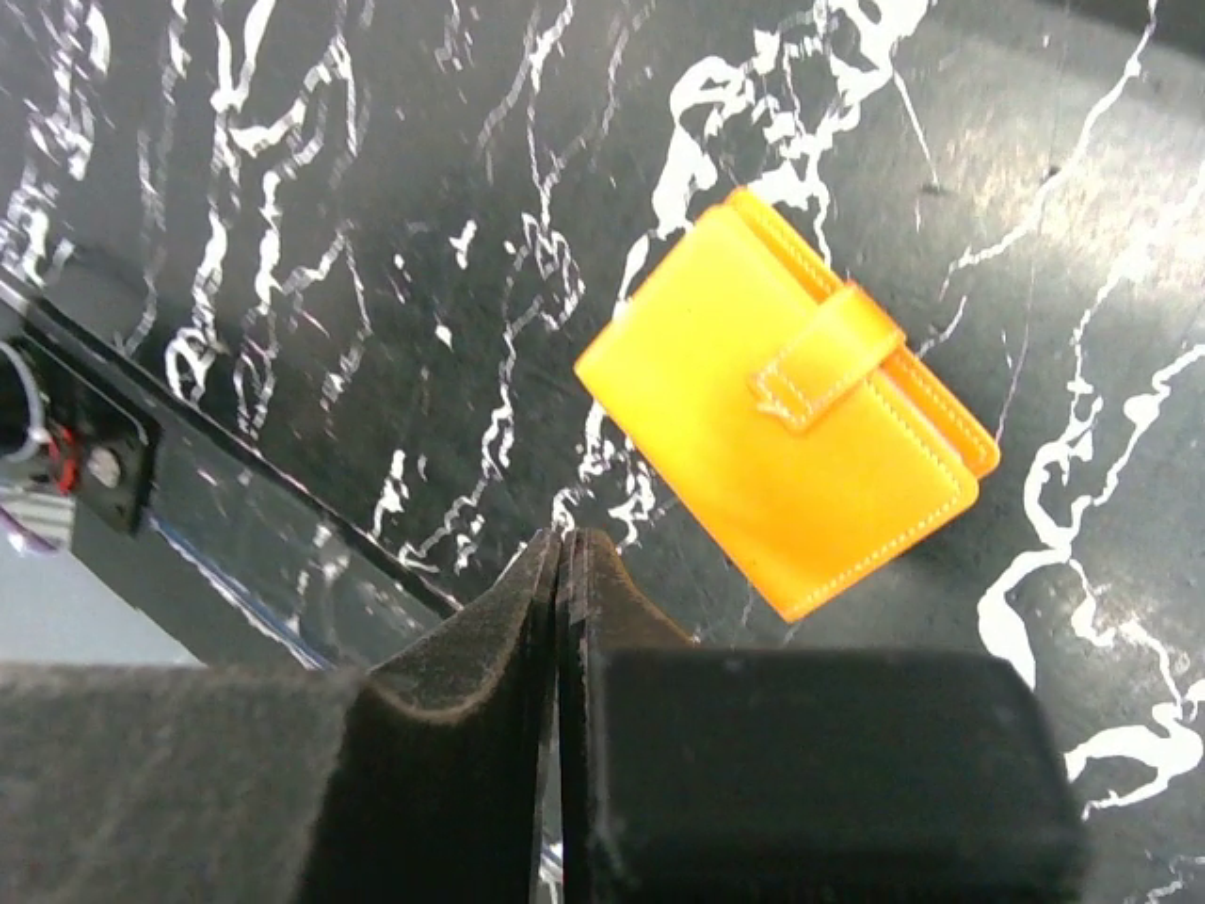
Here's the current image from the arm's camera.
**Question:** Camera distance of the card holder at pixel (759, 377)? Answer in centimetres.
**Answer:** Its depth is about 20.4 cm.

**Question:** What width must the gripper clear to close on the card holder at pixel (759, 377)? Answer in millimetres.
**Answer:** Probably around 103 mm.

